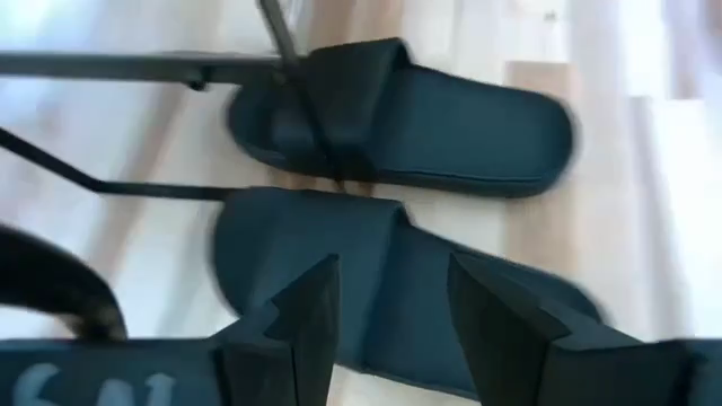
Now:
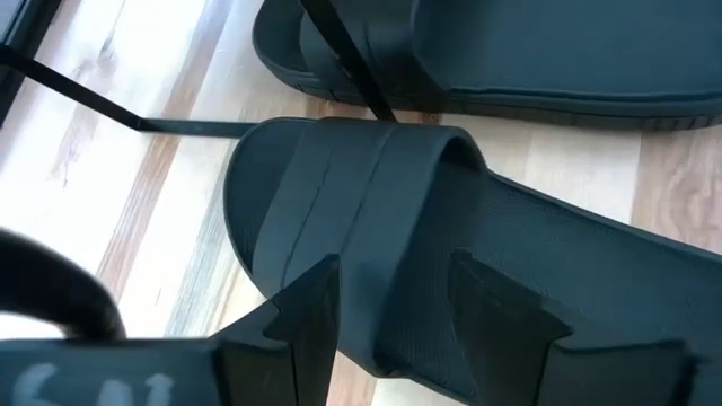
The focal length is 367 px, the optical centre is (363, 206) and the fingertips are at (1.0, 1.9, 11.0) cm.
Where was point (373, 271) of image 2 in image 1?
[353, 299]
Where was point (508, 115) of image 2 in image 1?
[420, 185]
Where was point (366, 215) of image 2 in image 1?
[345, 259]
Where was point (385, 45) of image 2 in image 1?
[342, 139]
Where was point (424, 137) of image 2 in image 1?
[378, 207]
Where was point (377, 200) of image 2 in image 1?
[350, 251]
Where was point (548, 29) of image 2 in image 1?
[444, 132]
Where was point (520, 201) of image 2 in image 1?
[438, 245]
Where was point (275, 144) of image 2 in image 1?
[255, 209]
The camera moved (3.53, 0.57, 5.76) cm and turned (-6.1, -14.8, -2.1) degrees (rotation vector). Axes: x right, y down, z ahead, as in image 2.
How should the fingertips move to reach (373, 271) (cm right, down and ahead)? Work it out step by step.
Same point in image 1: (353, 299)
Lens distortion: small
With the camera's turn undone = (353, 299) rotated by (6.1, 14.8, 2.1) degrees = (446, 261)
Disparity in x = 446 - 373 = 73 px
Pixels from centre = 446 - 363 = 83 px
Depth = (focal length * move right - pixels from centre * move ahead) / disparity = (367 * 3.53 - 83 * 5.76) / 73 = (1295.51 - 478.08) / 73 = 817.43 / 73 = 11.2 cm
Right of the camera = (x - centre x) * depth / focal length = (373 - 363) * 11.2 / 367 = 0.3 cm
Down from the camera = (y - centre y) * depth / focal length = (271 - 206) * 11.2 / 367 = 2.0 cm
From the fingertips = (right, down, depth) - fingertips = (0.3, 2.0, 11.2) - (1.0, 1.9, 11.0) = (-0.7, 0.1, 0.2) cm
Between the fingers? yes
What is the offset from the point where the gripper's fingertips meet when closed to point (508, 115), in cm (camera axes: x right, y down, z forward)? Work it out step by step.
Same point in image 1: (420, 185)
Lens distortion: small
With the camera's turn undone = (420, 185) rotated by (6.1, 14.8, 2.1) degrees = (527, 146)
Disparity in y = 146 - 115 = 31 px
Pixels from centre = 146 - 206 = -60 px
Depth = (focal length * move down - pixels from centre * move ahead) / disparity = (367 * 0.57 - (-60) * 5.76) / 31 = (209.19 - (-345.6)) / 31 = 554.79 / 31 = 17.9 cm
Right of the camera = (x - centre x) * depth / focal length = (508 - 363) * 17.9 / 367 = 7.1 cm
Down from the camera = (y - centre y) * depth / focal length = (115 - 206) * 17.9 / 367 = -4.4 cm
From the fingertips = (right, down, depth) - fingertips = (7.1, -4.4, 17.9) - (1.0, 1.9, 11.0) = (6.1, -6.3, 6.9) cm
Between the fingers? no
